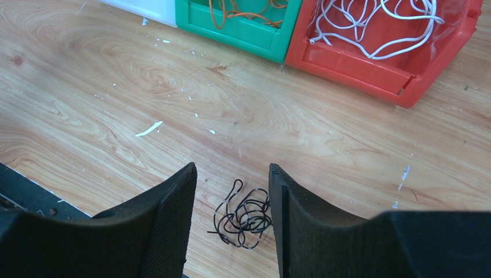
[request] Determine whether the gripper fingers lie to the left or right of the red bin located at (396, 78) in image coordinates.
A) right B) left
[reply] B
[request] With respect to the picture, does the red bin located at (396, 78) head down or up to reach the white plastic bin located at (162, 14)?
A) down B) up
[reply] B
[request] Should the gripper move to the right or to the left in order to line up with the white plastic bin located at (162, 14)?
A) right B) left
[reply] B
[request] Can you tell me whether moving the gripper 20 centimetres forward would bring its fingertips beyond the red bin located at (396, 78)?
A) Yes B) No
[reply] A
